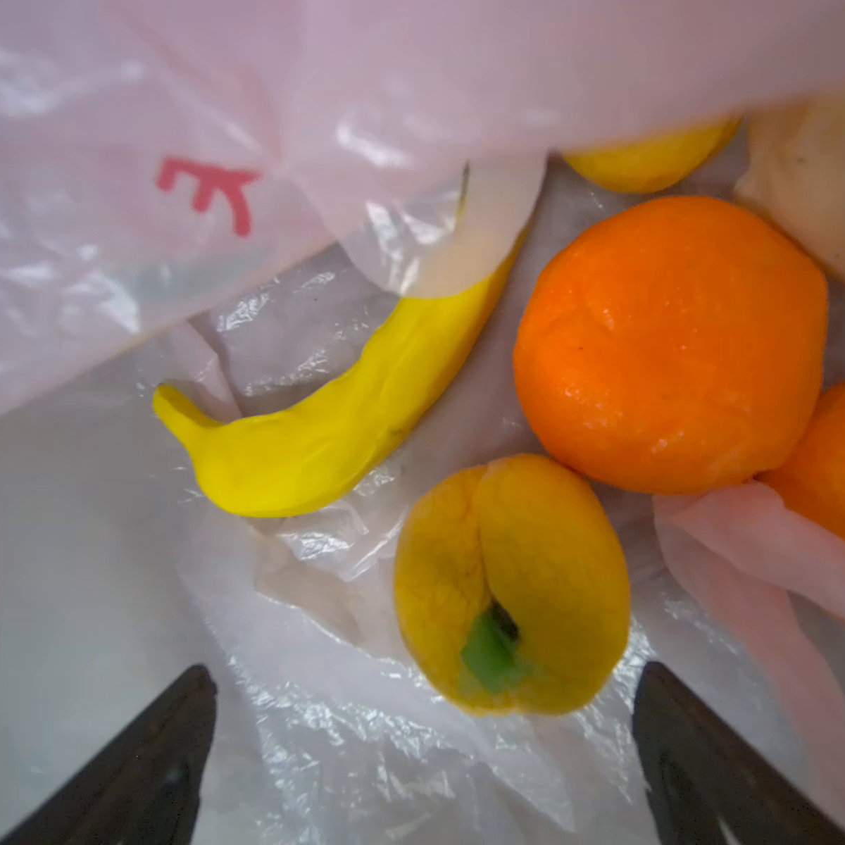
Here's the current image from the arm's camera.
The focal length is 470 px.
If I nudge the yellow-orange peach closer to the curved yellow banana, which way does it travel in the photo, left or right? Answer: Left
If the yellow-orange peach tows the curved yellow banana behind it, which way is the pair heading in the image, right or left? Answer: Right
